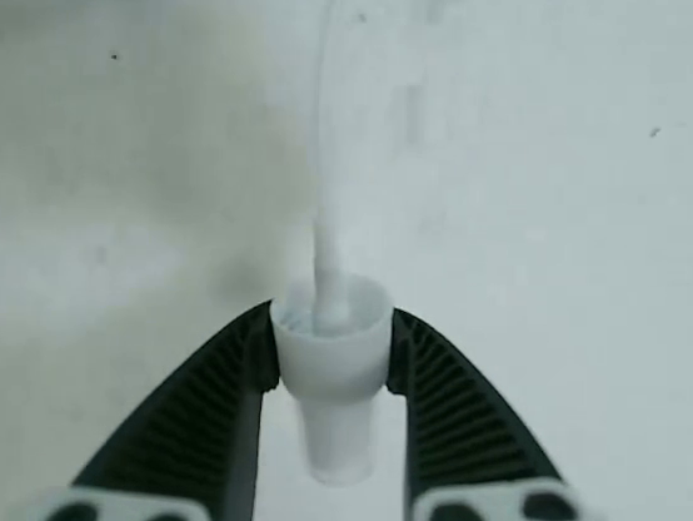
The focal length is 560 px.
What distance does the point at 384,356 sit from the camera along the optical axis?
0.128 meters

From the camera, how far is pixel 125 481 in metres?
0.083

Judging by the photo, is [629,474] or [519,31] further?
[629,474]

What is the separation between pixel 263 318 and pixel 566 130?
10.3cm

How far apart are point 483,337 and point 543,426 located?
4.7 cm

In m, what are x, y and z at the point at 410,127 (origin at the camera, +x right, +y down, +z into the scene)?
(0.018, -0.037, 0.158)

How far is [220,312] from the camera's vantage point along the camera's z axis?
169 mm

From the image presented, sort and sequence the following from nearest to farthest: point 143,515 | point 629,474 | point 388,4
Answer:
point 143,515
point 388,4
point 629,474

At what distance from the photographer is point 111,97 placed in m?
0.145

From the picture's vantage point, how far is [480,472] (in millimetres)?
86

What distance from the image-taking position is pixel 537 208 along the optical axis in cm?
17.3

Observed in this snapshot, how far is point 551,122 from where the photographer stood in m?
0.162

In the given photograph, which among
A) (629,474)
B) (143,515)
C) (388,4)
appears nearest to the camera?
(143,515)

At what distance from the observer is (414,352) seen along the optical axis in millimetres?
118

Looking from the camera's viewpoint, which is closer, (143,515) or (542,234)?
(143,515)

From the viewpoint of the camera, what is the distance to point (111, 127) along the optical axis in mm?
148

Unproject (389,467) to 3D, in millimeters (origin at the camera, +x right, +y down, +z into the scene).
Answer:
(15, 73, 199)

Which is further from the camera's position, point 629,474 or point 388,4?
point 629,474

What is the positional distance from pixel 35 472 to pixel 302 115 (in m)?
0.138

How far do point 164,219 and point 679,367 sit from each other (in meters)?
0.186

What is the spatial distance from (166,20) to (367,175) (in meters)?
0.064

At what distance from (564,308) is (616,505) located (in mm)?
97

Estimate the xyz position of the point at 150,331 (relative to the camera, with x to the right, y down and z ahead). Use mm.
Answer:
(-58, 21, 169)
